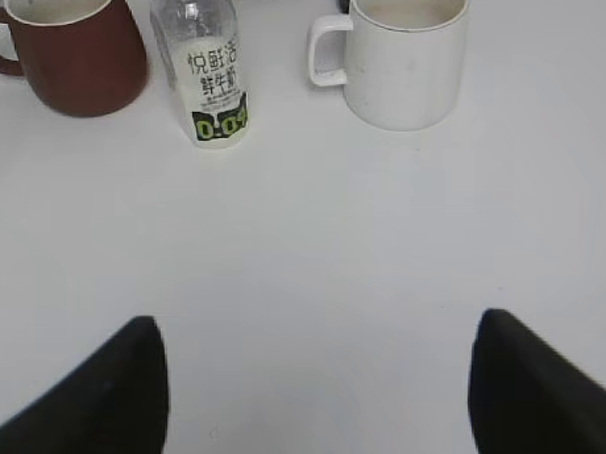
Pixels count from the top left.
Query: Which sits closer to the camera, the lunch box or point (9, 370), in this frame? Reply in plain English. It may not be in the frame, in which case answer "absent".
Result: absent
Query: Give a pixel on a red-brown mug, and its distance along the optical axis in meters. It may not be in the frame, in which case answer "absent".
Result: (74, 44), 0.45 m
